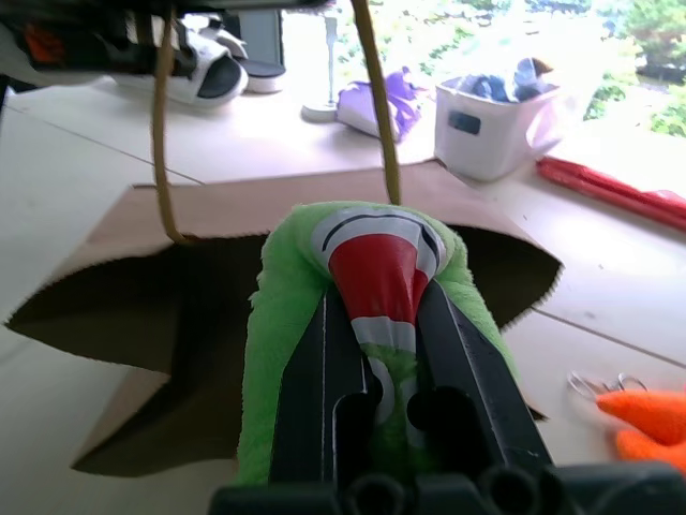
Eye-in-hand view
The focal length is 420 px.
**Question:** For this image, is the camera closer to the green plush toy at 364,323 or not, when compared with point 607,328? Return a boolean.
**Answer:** True

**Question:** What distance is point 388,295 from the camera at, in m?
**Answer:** Roughly 0.070 m.

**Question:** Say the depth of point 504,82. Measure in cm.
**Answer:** Roughly 44.1 cm.

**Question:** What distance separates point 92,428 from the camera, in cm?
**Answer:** Roughly 20.7 cm.

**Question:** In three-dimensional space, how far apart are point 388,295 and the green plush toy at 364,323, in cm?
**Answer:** Roughly 0.6 cm.

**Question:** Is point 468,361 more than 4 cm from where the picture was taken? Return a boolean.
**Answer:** True

